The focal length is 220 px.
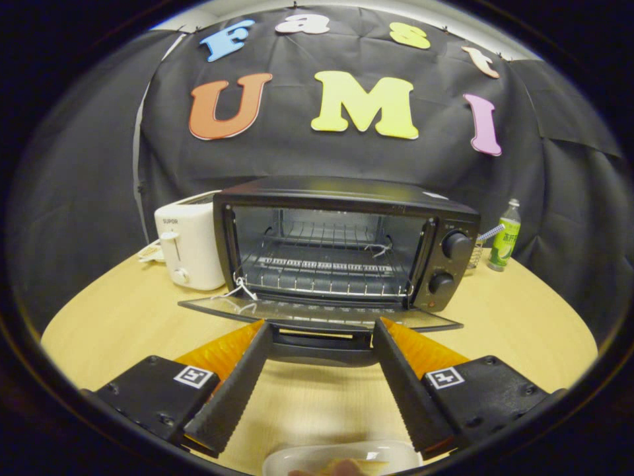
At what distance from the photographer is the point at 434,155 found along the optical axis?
58.4 centimetres

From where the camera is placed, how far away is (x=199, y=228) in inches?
10.87

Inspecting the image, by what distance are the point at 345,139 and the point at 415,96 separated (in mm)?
342

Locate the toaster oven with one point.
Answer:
[340,241]

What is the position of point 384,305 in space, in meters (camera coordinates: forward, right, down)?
(0.278, 0.093, 0.107)

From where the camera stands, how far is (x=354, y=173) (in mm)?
615

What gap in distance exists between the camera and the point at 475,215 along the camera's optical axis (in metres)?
0.21

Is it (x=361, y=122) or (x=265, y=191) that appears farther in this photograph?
(x=361, y=122)

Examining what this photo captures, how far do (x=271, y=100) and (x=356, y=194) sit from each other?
0.60 m

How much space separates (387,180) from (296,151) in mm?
295

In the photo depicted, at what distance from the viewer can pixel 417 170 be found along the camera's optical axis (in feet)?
1.98

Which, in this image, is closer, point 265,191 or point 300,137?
point 265,191

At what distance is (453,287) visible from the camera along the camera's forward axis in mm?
233

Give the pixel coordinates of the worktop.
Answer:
(115,324)

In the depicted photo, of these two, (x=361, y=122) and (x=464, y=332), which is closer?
(x=464, y=332)

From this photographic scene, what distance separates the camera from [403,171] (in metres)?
0.61

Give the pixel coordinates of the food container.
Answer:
(343, 452)

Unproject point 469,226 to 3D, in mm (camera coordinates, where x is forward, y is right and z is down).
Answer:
(211, 181, -18)

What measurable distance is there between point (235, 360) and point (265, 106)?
0.74 metres

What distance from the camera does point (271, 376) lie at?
187 mm
